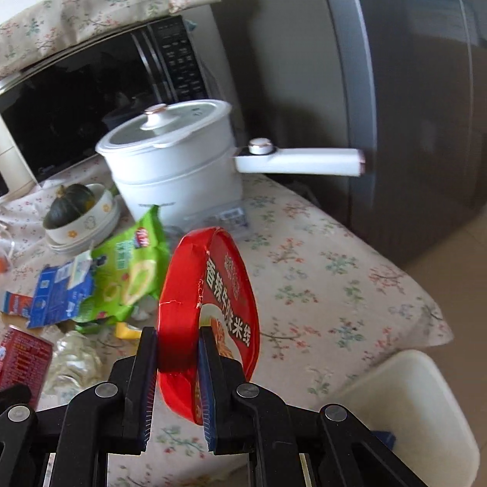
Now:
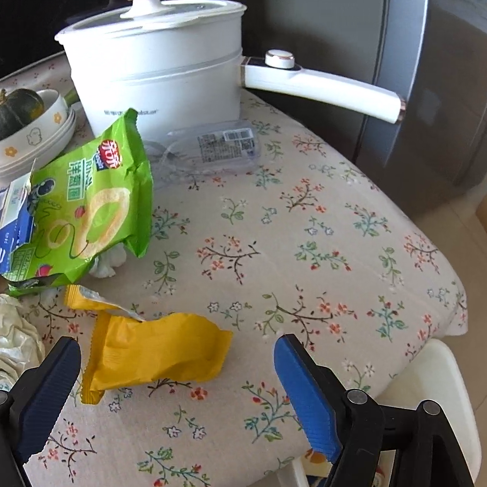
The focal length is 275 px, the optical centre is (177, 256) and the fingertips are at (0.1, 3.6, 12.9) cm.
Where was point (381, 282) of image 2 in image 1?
[344, 307]
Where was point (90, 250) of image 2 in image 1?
[131, 299]
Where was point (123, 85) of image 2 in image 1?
[148, 187]
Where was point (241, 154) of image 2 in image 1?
[235, 228]
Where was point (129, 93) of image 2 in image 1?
[153, 191]
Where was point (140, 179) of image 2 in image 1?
[161, 254]
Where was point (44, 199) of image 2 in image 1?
[100, 269]
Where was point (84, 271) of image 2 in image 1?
[128, 314]
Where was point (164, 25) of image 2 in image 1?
[166, 144]
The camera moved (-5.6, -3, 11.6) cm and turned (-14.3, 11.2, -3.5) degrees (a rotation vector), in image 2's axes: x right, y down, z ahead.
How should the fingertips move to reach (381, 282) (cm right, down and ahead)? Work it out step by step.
Same point in image 1: (344, 307)
Lens distortion: too large to triangulate
Estimated depth ~ 21.3 cm
Right of the camera ~ 19.7 cm
Down from the camera ~ 2.5 cm
Offset = (right, down, depth) - fingertips = (19.7, 2.5, 21.3) - (0.1, 3.6, 12.9) = (19.6, -1.1, 8.4) cm
If I closed now, would that point be between the fingertips? no
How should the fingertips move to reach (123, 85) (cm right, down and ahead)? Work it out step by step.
Same point in image 1: (148, 187)
Lens distortion: too large to triangulate
Estimated depth ~ 26.0 cm
Right of the camera ~ -6.1 cm
Down from the camera ~ -19.0 cm
Offset = (right, down, depth) - fingertips = (-6.1, -19.0, 26.0) - (0.1, 3.6, 12.9) = (-6.2, -22.6, 13.1) cm
If I closed now, would that point be between the fingertips? no
